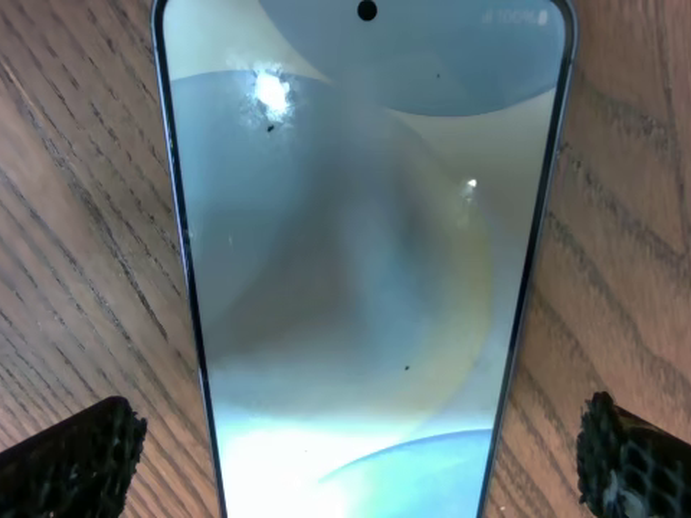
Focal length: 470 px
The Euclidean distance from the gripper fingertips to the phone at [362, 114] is six centimetres.
